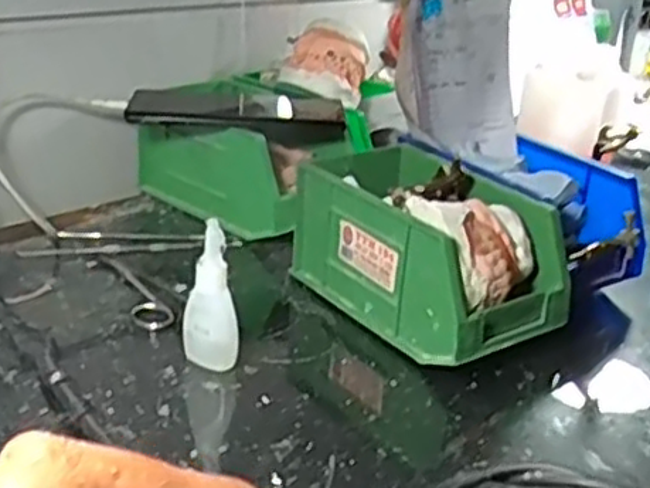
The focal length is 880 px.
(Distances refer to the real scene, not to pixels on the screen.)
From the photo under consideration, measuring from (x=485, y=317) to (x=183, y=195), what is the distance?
0.987 ft

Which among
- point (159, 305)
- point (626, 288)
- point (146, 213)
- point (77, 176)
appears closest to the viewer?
point (159, 305)

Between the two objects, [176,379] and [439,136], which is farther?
[439,136]

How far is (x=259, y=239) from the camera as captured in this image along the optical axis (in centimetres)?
66.2

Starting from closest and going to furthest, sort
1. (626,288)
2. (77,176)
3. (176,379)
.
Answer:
(176,379) → (626,288) → (77,176)

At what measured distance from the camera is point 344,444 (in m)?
0.446

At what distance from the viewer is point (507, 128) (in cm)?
68.3

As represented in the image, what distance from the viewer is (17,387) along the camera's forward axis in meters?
0.476

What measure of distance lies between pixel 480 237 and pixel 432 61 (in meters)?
0.187

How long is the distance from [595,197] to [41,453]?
524 mm

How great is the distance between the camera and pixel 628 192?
0.611m

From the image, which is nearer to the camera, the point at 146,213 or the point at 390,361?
the point at 390,361

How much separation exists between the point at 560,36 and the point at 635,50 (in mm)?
226

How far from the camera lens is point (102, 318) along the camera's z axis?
1.799ft

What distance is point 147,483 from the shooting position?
0.184m

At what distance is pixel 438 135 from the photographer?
2.176 feet

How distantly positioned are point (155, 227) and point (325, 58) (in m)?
0.195

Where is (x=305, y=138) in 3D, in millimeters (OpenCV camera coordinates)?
(-16, -86, 715)

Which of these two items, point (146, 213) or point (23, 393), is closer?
point (23, 393)

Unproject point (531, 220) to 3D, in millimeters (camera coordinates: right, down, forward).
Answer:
(131, -15, 550)

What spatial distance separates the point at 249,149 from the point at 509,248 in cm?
21.8

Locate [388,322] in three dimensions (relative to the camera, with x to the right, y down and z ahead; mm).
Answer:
(40, 49, 547)

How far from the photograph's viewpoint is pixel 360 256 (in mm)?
558
